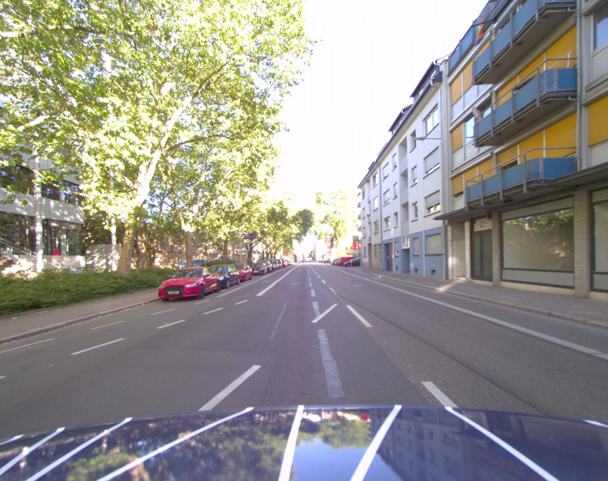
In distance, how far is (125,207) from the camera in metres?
13.3

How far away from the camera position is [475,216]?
48.5 feet

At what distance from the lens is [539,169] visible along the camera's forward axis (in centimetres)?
926

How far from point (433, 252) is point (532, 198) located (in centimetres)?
958

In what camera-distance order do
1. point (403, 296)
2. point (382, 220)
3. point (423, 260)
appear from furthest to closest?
1. point (382, 220)
2. point (423, 260)
3. point (403, 296)

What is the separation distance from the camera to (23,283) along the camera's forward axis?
10116 mm

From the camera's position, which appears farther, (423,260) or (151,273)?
(423,260)

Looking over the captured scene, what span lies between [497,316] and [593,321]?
192cm

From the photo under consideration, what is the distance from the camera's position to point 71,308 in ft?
33.8

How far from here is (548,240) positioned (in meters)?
12.9

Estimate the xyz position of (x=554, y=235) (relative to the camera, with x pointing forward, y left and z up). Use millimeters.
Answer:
(12875, -11121, 156)

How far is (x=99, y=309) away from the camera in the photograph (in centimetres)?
1043

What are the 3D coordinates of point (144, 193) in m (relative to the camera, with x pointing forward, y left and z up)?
(15.15, 8.34, 2.39)

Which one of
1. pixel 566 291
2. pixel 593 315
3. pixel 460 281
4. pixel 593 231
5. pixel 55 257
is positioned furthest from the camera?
pixel 55 257

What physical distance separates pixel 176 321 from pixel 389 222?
2609cm

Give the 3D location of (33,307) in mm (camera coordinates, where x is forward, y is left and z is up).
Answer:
(8980, 8668, -2174)

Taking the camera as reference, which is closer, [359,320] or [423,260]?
[359,320]

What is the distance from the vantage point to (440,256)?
1845 cm

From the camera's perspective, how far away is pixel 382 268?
106 feet

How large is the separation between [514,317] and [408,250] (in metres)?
18.5

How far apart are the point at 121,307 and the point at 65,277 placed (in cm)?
316

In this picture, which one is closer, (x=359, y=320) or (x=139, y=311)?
(x=359, y=320)

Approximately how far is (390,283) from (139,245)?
37.2 m
